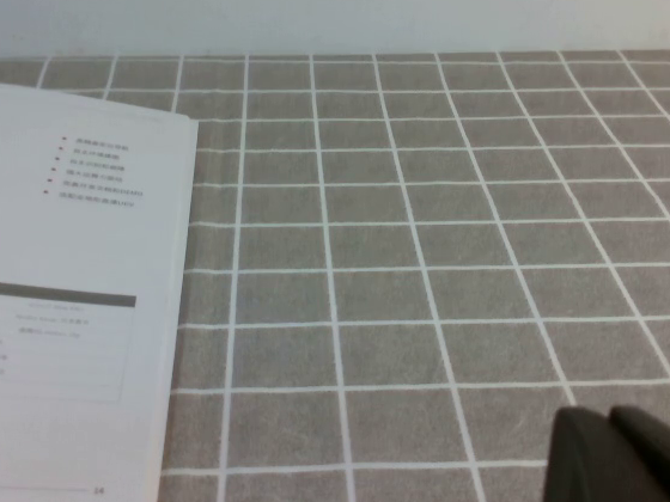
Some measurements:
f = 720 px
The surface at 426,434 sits 11.8 inches from the camera.
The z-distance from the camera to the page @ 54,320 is 12.8 inches.
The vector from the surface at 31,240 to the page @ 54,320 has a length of 2.3 inches.
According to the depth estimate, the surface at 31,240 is 14.3 inches from the camera.
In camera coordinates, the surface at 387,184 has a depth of 17.2 inches.
